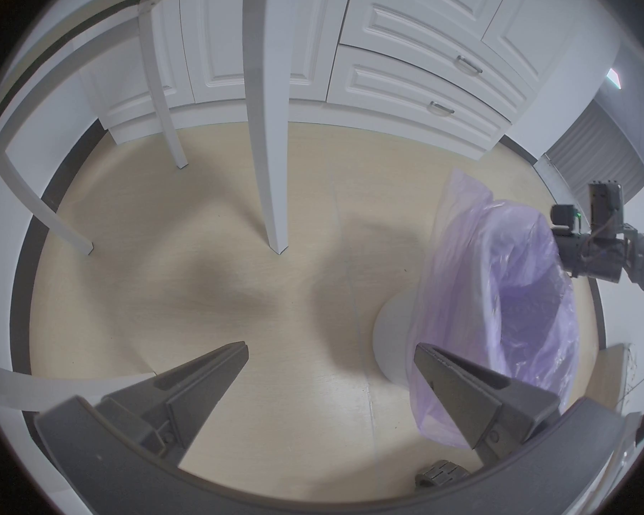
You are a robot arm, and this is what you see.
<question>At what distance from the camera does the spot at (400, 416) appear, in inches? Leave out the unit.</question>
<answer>9.8</answer>
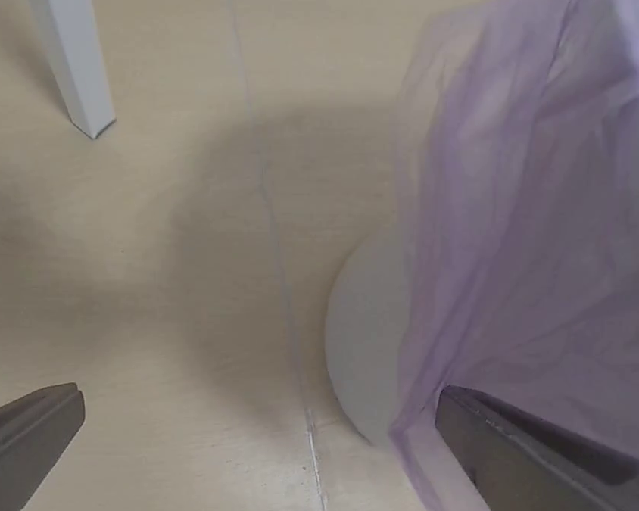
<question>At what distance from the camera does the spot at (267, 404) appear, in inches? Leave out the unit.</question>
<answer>10.1</answer>
